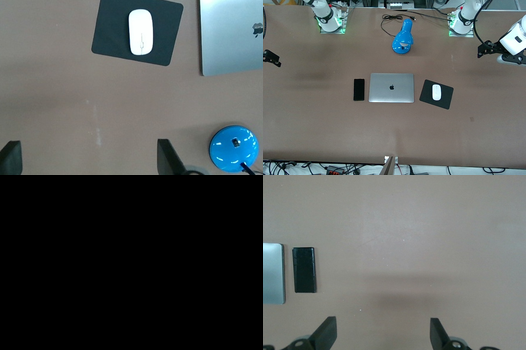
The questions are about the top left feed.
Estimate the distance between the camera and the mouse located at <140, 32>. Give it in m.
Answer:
0.566 m
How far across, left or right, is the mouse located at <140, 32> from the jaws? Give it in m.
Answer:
0.098 m to the right
